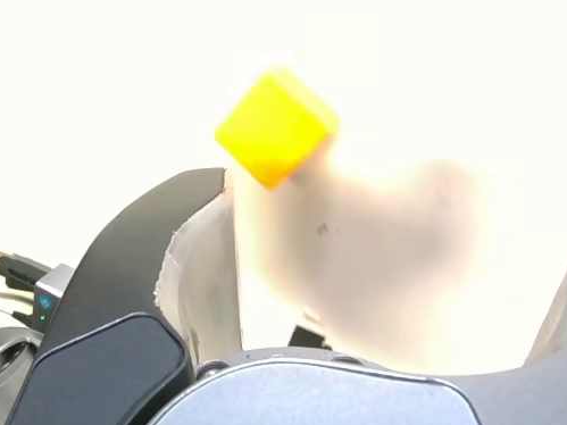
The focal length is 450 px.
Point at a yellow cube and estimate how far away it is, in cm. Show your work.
Position in the image: (280, 122)
Edges: (244, 98), (307, 157)
Size in the image = √((307 − 244)² + (157 − 98)²) = 86 px
Real size ≈ 3.9 cm
Depth = focal length × real size / size in the image = 450 × 3.9 / 86 = 20.4 cm
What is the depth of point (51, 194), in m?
0.303
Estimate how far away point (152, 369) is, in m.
0.065
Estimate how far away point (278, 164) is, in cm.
20.4
